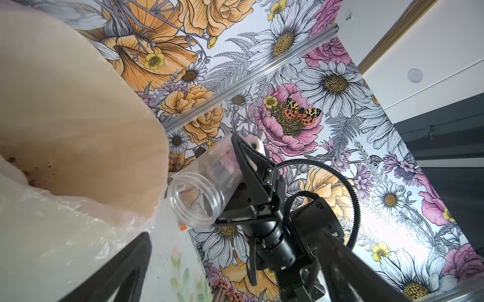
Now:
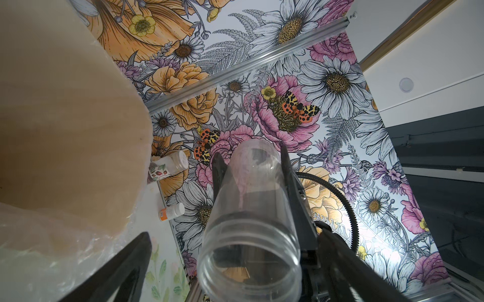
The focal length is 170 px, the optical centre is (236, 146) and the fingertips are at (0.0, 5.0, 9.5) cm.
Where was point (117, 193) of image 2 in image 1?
[145, 192]
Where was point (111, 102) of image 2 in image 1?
[135, 124]
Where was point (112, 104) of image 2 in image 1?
[136, 126]
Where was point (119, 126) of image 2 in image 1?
[141, 144]
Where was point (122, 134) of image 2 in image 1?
[145, 149]
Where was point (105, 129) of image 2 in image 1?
[131, 147]
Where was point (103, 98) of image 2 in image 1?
[129, 122]
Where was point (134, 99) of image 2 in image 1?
[152, 119]
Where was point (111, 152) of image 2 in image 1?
[137, 163]
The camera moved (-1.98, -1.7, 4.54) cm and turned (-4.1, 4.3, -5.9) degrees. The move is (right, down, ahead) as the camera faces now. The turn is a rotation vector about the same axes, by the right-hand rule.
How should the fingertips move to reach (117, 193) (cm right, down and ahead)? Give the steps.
Same point in image 1: (145, 192)
Lens distortion: small
With the camera's turn undone = (145, 192) rotated by (4.1, -4.3, 5.9) degrees = (126, 170)
Shift in y = 170 − 193 = -23 px
Pixels from centre = 170 − 146 = 24 px
Depth = (focal length × move down − pixels from centre × move ahead) / shift = (170 × (-1.7) − 24 × 4.54) / (-23) = (-289 − 108.96) / (-23) = -397.96 / (-23) = 17.3 cm
Right of the camera ≈ -12.1 cm
Down from the camera ≈ 4.5 cm
From the fingertips = (right, down, depth) − fingertips = (-12.1, 4.5, 17.3) − (0.0, 5.0, 9.5) = (-12.1, -0.5, 7.8) cm
Between the fingers? no
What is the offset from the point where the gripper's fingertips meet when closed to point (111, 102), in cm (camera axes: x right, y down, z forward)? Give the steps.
Same point in image 1: (135, 124)
Lens distortion: small
With the camera's turn undone = (135, 124) rotated by (4.1, -4.3, 5.9) degrees = (119, 98)
Shift in x = 119 − 111 = 8 px, too small to triangulate
Estimated depth ≈ 23.4 cm
Right of the camera ≈ -17.3 cm
Down from the camera ≈ -5.7 cm
From the fingertips = (right, down, depth) − fingertips = (-17.3, -5.7, 23.4) − (0.0, 5.0, 9.5) = (-17.3, -10.7, 13.9) cm
Between the fingers? no
